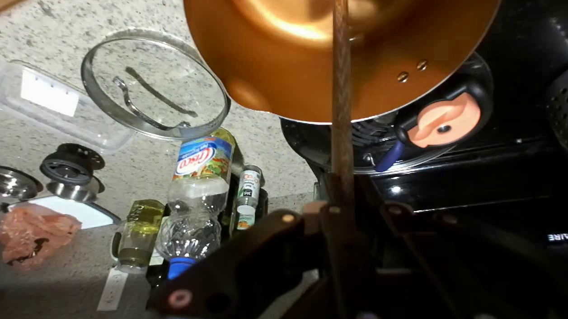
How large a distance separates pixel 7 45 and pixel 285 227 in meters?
0.604

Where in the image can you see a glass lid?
(151, 87)

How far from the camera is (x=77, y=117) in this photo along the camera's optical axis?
2.082 ft

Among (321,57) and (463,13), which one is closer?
(463,13)

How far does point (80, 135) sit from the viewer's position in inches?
26.78

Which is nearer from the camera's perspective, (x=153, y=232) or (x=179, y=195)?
(x=179, y=195)

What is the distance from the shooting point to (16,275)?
1081 mm

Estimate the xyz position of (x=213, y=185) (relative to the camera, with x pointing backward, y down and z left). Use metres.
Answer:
(-0.585, 0.046, 0.124)

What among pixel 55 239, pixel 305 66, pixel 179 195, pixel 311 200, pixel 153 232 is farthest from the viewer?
pixel 55 239

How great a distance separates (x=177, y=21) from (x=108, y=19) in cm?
9.6

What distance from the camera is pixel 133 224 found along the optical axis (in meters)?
0.878

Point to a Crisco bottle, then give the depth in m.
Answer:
(198, 181), 0.583 m

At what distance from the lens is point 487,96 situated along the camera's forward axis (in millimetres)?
275

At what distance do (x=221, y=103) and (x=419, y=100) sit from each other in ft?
1.189

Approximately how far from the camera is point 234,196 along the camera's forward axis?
2.446ft

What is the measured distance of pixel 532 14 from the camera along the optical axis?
15.01 inches

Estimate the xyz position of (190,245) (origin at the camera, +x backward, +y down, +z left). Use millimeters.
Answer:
(-509, 132, 143)

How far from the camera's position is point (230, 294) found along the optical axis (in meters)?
0.087

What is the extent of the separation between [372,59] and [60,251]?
1.135 meters

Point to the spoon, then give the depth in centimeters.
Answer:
(341,95), 17.0 centimeters
